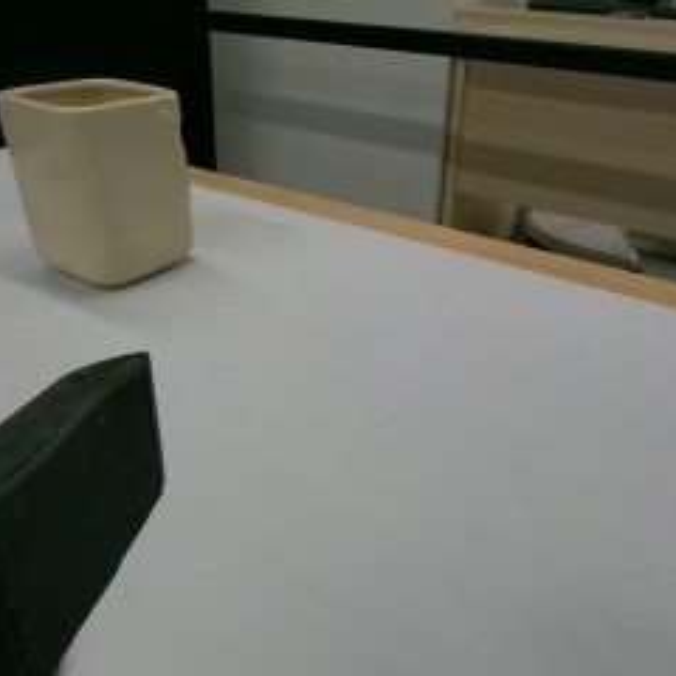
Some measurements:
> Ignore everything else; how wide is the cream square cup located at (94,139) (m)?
approximately 0.097 m
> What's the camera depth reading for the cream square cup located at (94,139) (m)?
approximately 0.325 m
